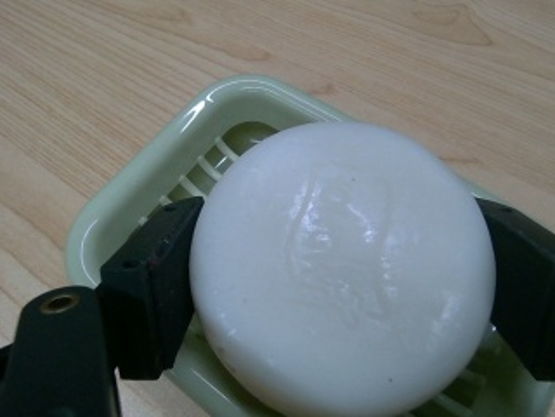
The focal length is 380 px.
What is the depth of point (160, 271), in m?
0.07
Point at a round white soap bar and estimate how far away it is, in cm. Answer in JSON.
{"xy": [344, 271], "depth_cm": 6.9}
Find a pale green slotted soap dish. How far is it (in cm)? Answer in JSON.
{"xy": [248, 106], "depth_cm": 12.4}
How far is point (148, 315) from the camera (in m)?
0.07
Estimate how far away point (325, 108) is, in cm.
11.9
